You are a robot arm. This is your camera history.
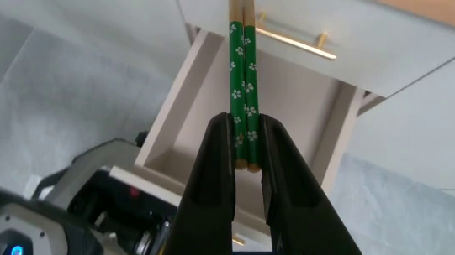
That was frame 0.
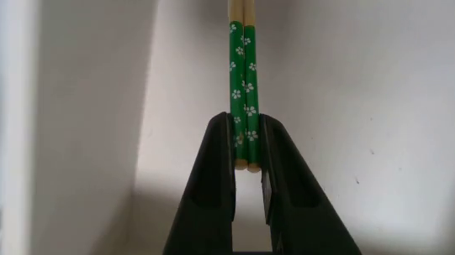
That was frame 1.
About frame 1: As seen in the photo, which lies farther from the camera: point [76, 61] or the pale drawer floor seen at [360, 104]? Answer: The pale drawer floor seen at [360, 104]
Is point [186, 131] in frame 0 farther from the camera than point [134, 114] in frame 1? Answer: Yes
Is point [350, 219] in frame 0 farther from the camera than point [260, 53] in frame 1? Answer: Yes
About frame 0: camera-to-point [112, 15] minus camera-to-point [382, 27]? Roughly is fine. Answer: 28 centimetres
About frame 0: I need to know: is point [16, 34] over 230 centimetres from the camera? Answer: No
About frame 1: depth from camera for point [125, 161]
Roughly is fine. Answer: 26 centimetres
